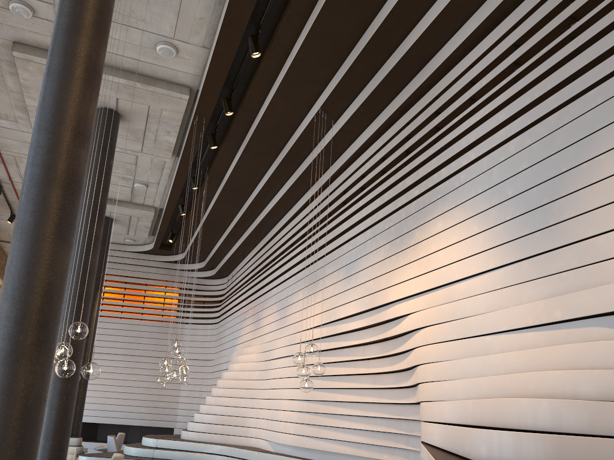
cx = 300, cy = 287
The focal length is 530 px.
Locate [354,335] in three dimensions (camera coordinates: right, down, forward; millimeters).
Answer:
(700, 632, 6952)

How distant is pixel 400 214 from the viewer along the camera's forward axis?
5.95 meters

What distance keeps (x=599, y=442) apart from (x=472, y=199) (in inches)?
105

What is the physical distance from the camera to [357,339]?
22.4ft

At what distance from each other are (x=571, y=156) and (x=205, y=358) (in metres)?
12.9

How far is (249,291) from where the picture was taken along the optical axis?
12.2m

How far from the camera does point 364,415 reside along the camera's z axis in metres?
7.07

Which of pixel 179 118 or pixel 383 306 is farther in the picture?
pixel 179 118

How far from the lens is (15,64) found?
7.25m

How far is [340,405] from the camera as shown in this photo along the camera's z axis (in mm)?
7526

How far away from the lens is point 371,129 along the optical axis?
22.8 ft

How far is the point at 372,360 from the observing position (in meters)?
6.76

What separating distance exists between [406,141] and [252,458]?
5873mm

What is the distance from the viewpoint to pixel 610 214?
3.35 metres

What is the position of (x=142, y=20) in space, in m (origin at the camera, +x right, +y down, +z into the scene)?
(-1.93, -3.25, 6.45)

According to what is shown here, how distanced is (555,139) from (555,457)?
240 cm

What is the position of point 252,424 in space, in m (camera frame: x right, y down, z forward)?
(-0.93, 2.61, 10.04)

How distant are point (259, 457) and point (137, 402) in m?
7.48

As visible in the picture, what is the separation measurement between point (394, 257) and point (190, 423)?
672 centimetres

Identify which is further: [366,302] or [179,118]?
[179,118]

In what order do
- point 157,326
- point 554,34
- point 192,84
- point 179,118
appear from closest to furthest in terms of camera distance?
point 554,34
point 192,84
point 179,118
point 157,326

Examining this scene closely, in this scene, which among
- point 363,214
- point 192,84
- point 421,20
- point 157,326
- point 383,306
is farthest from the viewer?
point 157,326

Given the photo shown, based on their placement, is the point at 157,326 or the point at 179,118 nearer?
the point at 179,118
